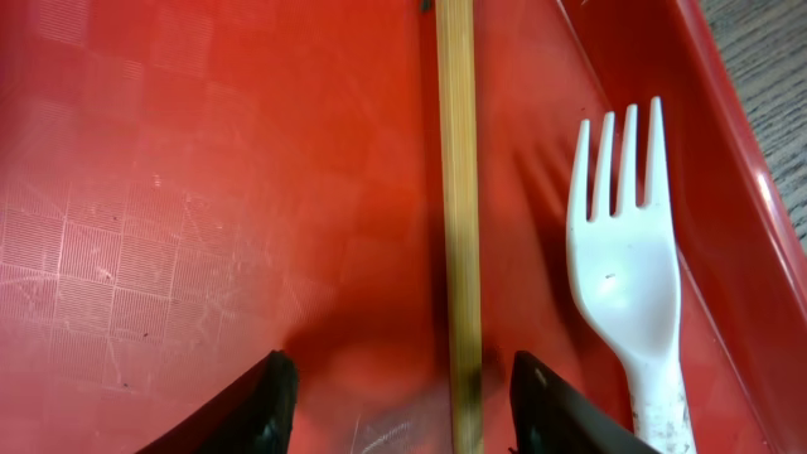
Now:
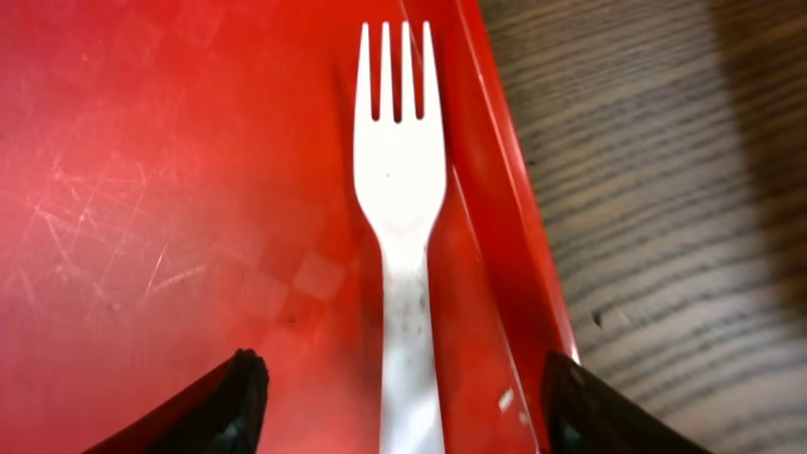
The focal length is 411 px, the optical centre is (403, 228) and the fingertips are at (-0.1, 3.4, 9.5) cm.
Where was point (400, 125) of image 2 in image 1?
[619, 218]
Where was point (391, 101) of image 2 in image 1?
[608, 193]
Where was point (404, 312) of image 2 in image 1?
[668, 433]
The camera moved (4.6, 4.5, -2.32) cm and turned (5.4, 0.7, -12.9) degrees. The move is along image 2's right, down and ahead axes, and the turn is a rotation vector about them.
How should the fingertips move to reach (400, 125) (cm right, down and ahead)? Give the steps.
Match in image 1: (619, 218)
Lens distortion: small
With the camera's turn undone = (619, 218) rotated by (-5.4, -0.7, 12.9) degrees = (607, 304)
Parallax in x = 607 - 400 = 207 px
Pixels from centre = 607 - 403 = 204 px
Depth = (focal length * move right - pixels from centre * move ahead) / parallax = (411 * 4.6 - 204 * (-2.32)) / 207 = (1890.6 - (-473.28)) / 207 = 2363.88 / 207 = 11.4 cm
Right of the camera = (x - centre x) * depth / focal length = (400 - 403) * 11.4 / 411 = -0.1 cm
Down from the camera = (y - centre y) * depth / focal length = (125 - 228) * 11.4 / 411 = -2.9 cm
Offset = (right, down, depth) - fingertips = (-0.1, -2.9, 11.4) - (-0.1, 3.4, 9.5) = (0.0, -6.3, 1.9) cm
Between the fingers? no
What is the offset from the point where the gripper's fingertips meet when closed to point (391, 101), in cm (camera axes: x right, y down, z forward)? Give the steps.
Match in image 1: (608, 193)
Lens distortion: small
With the camera's turn undone = (608, 193) rotated by (-5.4, -0.7, 12.9) degrees = (600, 277)
Parallax in x = 600 - 391 = 209 px
Pixels from centre = 600 - 403 = 197 px
Depth = (focal length * move right - pixels from centre * move ahead) / parallax = (411 * 4.6 - 197 * (-2.32)) / 209 = (1890.6 - (-457.04)) / 209 = 2347.64 / 209 = 11.2 cm
Right of the camera = (x - centre x) * depth / focal length = (391 - 403) * 11.2 / 411 = -0.3 cm
Down from the camera = (y - centre y) * depth / focal length = (101 - 228) * 11.2 / 411 = -3.5 cm
Offset = (right, down, depth) - fingertips = (-0.3, -3.5, 11.2) - (-0.1, 3.4, 9.5) = (-0.2, -6.9, 1.7) cm
Between the fingers? no
